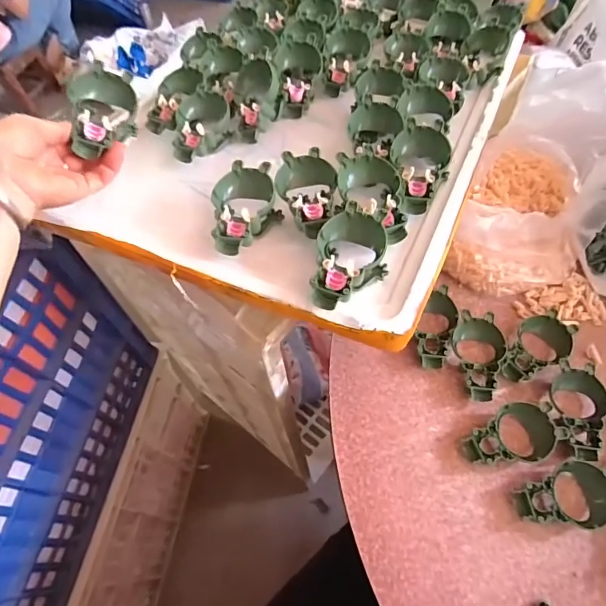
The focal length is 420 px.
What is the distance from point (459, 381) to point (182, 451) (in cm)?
85.3

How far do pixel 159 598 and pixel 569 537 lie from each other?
1004mm

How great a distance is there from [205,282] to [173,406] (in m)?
0.69

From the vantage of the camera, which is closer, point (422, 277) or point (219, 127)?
point (422, 277)

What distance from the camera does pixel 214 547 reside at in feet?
3.54

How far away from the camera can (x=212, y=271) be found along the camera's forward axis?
38.6cm

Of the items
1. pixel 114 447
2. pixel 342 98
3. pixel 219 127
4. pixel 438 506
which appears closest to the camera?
pixel 438 506

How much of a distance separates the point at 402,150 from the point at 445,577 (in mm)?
418

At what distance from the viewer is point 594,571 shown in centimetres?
35.9

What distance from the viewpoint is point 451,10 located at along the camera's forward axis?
0.57 metres

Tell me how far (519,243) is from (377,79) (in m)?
0.27

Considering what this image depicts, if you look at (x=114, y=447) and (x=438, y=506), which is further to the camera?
(x=114, y=447)

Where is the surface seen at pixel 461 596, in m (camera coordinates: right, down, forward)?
(0.143, 0.265, 0.356)

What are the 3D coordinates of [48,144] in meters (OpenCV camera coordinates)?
(-0.227, -0.143, 0.401)

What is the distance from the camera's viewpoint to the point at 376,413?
17.34 inches

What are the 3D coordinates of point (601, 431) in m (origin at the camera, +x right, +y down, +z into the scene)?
(0.321, 0.138, 0.415)

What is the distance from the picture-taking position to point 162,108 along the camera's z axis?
0.53 meters

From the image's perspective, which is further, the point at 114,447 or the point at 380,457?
the point at 114,447

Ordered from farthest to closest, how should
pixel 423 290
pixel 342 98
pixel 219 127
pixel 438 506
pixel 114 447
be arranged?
pixel 114 447
pixel 342 98
pixel 219 127
pixel 438 506
pixel 423 290

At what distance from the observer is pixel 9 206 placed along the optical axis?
342mm

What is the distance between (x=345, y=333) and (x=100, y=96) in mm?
350

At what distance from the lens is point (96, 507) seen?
715 millimetres

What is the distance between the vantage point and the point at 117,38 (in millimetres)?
2203
